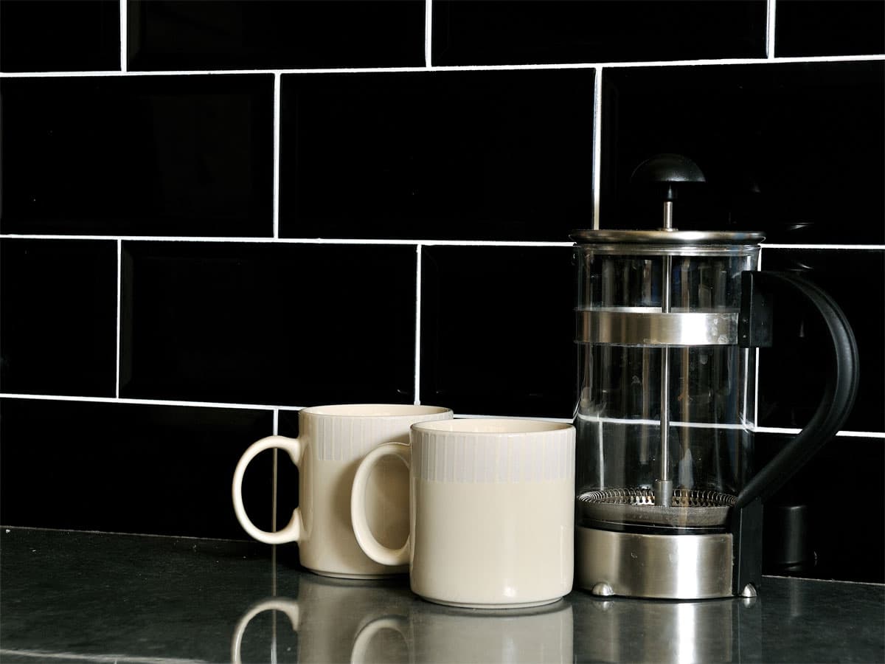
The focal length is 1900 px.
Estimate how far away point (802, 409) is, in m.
1.08
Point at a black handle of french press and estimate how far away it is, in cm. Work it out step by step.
Pixel: (813, 429)
Edge pixels: (752, 593), (810, 282)
Span in pixels = sqrt((810 - 752)**2 + (593 - 282)**2) = 316 px
Physical span ~ 16.5 cm
Depth = focal length * physical span / span in pixels = 1900 * 16.5 / 316 = 99.2 cm
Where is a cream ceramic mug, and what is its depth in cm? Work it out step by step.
Pixel: (481, 510)
Edge pixels: (350, 500), (574, 519)
Span in pixels = sqrt((574 - 350)**2 + (519 - 500)**2) = 225 px
Physical span ~ 11.6 cm
Depth = focal length * physical span / span in pixels = 1900 * 11.6 / 225 = 98.0 cm
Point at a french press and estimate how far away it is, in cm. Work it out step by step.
Pixel: (681, 403)
Edge pixels: (671, 597), (692, 162)
Span in pixels = sqrt((692 - 671)**2 + (597 - 162)**2) = 436 px
Physical span ~ 23.6 cm
Depth = focal length * physical span / span in pixels = 1900 * 23.6 / 436 = 102.8 cm
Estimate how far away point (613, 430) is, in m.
1.06
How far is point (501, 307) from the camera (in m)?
1.13
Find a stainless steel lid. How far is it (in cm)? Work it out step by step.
Pixel: (667, 237)
Edge pixels: (569, 235), (764, 239)
Span in pixels = sqrt((764 - 569)**2 + (239 - 235)**2) = 195 px
Physical span ~ 10.3 cm
Depth = focal length * physical span / span in pixels = 1900 * 10.3 / 195 = 100.4 cm
